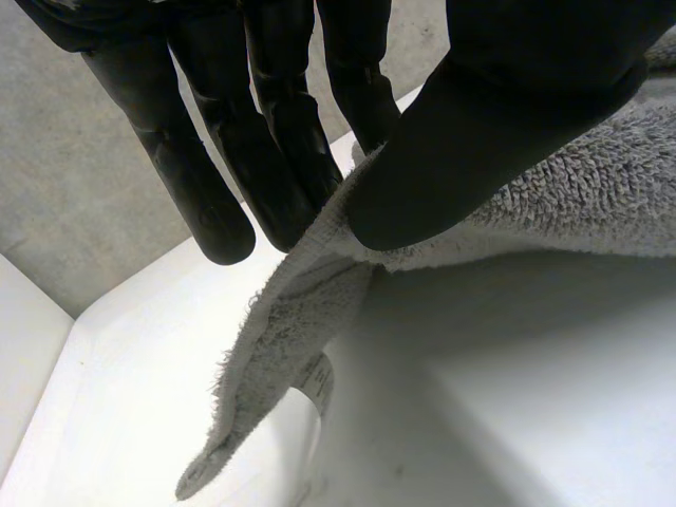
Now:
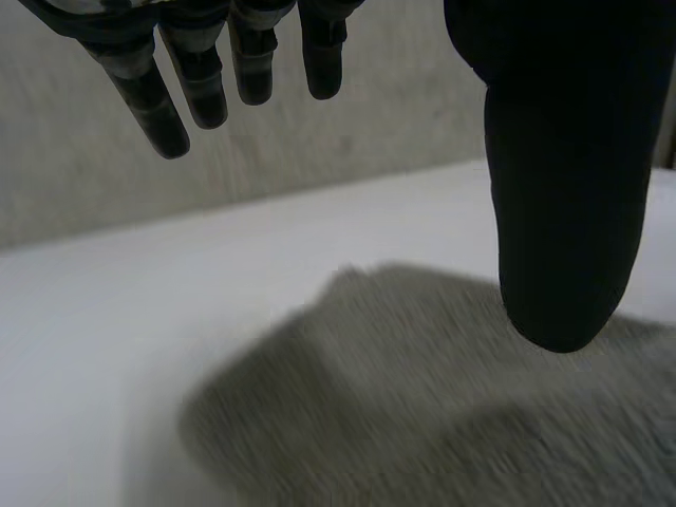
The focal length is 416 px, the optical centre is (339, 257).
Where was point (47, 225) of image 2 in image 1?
[165, 197]
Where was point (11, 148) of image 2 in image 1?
[122, 136]
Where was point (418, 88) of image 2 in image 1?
out of view
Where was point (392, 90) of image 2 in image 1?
out of view
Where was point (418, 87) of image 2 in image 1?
out of view
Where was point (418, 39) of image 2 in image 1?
out of view
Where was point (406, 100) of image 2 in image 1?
out of view
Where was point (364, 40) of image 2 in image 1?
out of view
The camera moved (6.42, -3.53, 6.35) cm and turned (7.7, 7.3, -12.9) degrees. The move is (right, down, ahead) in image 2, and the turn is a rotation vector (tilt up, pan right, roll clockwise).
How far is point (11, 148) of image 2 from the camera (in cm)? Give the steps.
Match in image 1: (122, 136)
Lens distortion: small
Without the rotation = (122, 136) rotated by (-7.7, -7.3, 12.9) degrees = (89, 135)
Disparity in x = 89 − 11 = 78 px
Pixels from centre = 89 − 339 = -250 px
Depth = (focal length × move right − pixels from centre × move ahead) ÷ disparity = (416 × 6.42 − (-250) × 6.35) ÷ 78 = (2670.72 − (-1587.5)) ÷ 78 = 4258.22 ÷ 78 = 54.6 cm
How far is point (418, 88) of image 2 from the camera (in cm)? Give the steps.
Match in image 1: out of view, so can't triangulate
Depth by eye ≈ 75.3 cm
